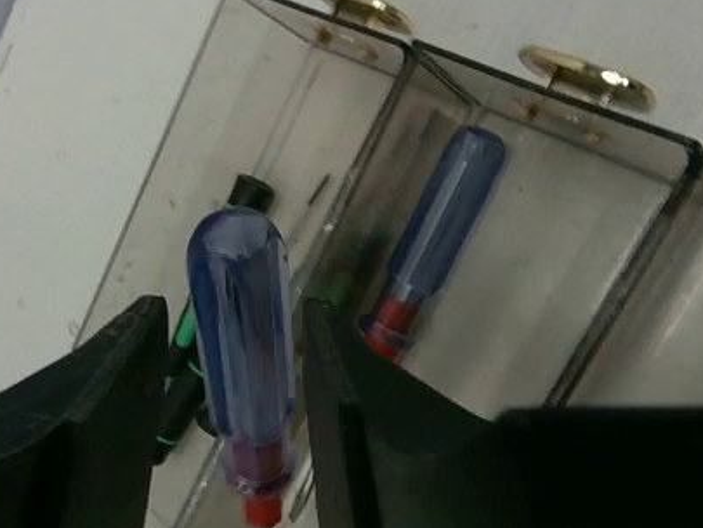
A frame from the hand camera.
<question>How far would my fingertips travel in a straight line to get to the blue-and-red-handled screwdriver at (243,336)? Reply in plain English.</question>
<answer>Straight-line range from the fingertips to the blue-and-red-handled screwdriver at (243,336): 0.017 m.</answer>
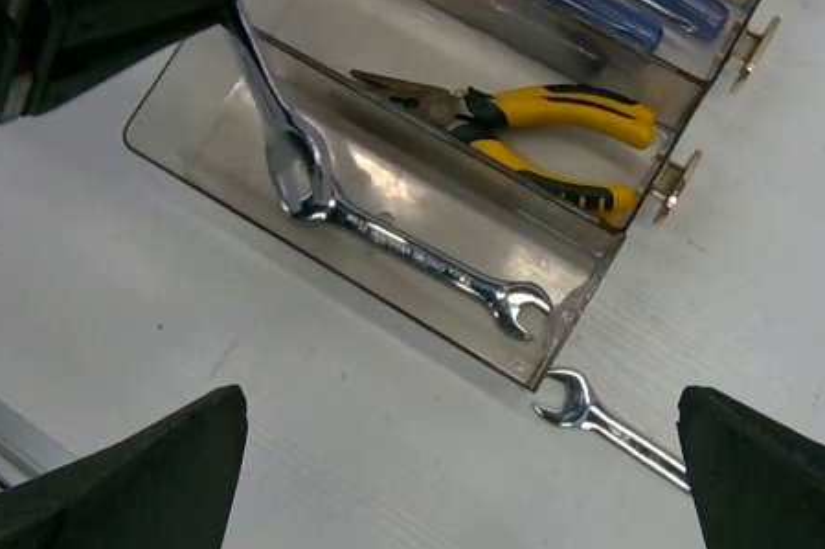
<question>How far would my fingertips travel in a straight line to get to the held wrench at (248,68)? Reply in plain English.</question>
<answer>Straight-line range from the fingertips to the held wrench at (248,68): 0.197 m.</answer>
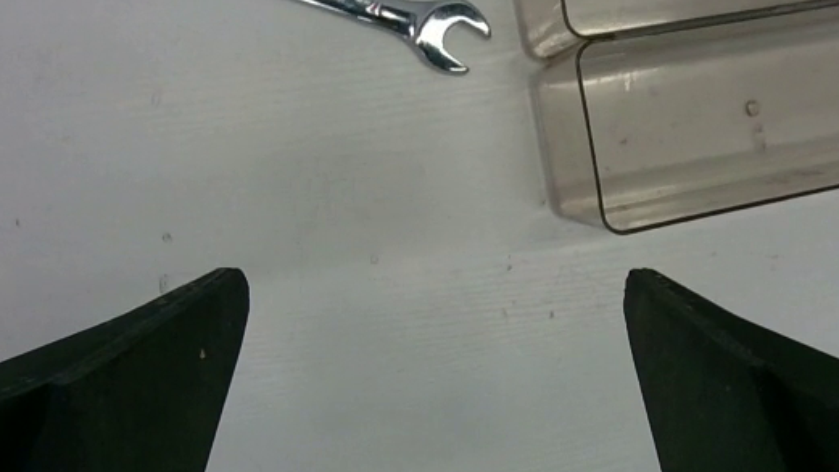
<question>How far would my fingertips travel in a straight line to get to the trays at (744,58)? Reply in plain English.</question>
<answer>Straight-line range from the fingertips to the trays at (744,58): 0.244 m.</answer>
